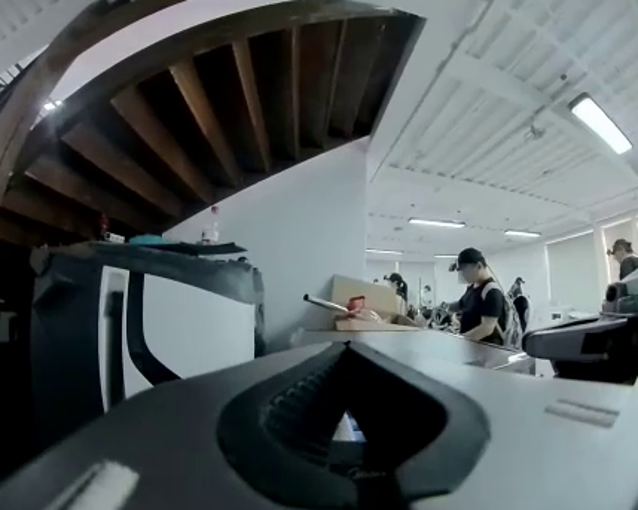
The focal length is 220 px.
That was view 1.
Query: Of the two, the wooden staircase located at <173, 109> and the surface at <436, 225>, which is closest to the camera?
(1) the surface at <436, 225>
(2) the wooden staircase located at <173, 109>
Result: 2
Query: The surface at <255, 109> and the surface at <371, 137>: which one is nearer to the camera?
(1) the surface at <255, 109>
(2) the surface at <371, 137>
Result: 1
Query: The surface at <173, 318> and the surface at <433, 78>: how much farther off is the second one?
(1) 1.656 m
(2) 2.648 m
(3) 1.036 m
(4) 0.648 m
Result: 4
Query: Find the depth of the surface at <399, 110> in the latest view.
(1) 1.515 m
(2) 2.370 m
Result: 1
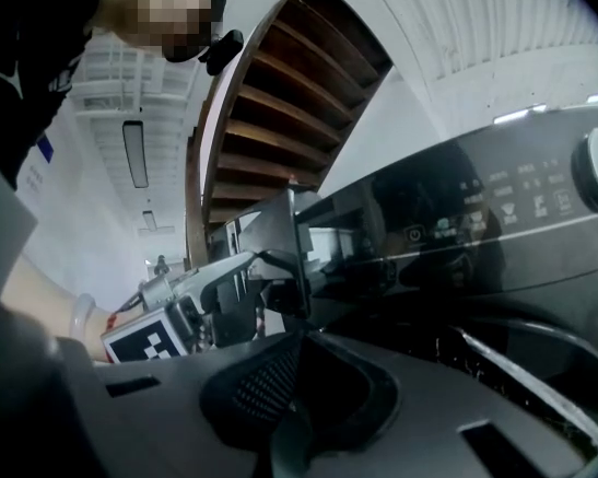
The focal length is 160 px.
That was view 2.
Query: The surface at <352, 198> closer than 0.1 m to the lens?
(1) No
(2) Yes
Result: 1
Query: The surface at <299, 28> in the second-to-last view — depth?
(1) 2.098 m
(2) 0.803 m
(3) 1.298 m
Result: 2
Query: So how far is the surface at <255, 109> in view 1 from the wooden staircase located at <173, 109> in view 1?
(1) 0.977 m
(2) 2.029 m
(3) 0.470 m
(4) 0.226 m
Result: 3
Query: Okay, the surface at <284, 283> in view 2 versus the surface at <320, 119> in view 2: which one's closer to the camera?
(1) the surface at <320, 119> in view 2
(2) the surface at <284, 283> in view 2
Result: 2
